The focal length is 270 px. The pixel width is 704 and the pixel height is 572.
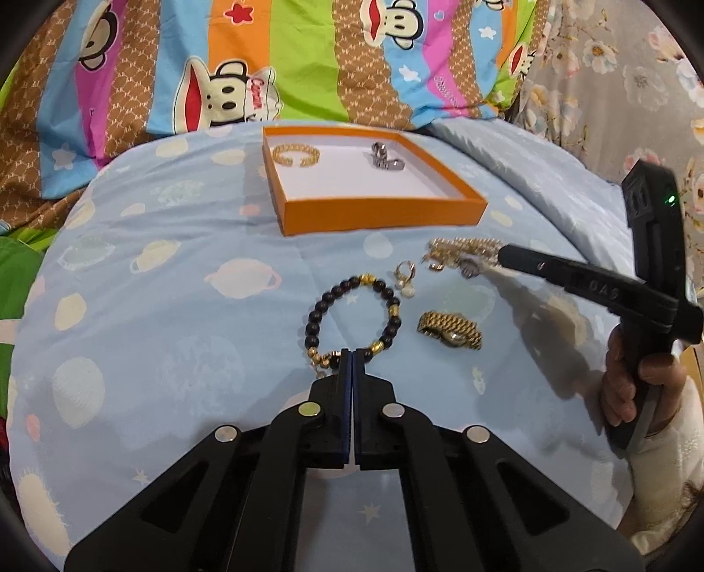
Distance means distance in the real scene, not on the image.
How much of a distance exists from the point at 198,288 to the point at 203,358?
0.052 meters

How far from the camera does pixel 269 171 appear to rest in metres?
0.246

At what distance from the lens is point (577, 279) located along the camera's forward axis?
12.5 centimetres

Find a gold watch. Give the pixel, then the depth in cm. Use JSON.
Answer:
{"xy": [449, 337], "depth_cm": 16.0}

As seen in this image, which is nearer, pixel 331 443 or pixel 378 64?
pixel 331 443

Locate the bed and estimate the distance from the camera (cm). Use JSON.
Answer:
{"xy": [154, 352], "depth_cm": 12.2}

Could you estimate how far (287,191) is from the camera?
247 millimetres

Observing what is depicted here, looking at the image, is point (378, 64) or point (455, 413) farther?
point (378, 64)

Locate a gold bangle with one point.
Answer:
(295, 154)

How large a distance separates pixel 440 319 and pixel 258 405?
0.119 metres

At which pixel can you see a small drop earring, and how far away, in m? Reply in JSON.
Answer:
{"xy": [405, 277], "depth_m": 0.193}

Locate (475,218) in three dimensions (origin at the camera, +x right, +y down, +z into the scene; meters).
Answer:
(0.131, -0.072, 0.258)

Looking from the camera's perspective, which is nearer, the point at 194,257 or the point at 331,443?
the point at 331,443

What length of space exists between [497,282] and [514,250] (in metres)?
0.040

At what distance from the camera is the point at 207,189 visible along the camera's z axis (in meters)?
0.231

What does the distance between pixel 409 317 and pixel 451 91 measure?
0.754 metres

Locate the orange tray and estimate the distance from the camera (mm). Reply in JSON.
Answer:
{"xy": [379, 211], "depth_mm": 211}

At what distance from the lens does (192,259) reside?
0.562 ft

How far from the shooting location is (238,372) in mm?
129

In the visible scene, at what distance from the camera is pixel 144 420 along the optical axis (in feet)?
0.315

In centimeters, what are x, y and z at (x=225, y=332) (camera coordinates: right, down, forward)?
(-7.2, 2.7, 14.2)

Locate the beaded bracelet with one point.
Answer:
(352,315)

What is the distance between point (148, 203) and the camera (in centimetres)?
20.4
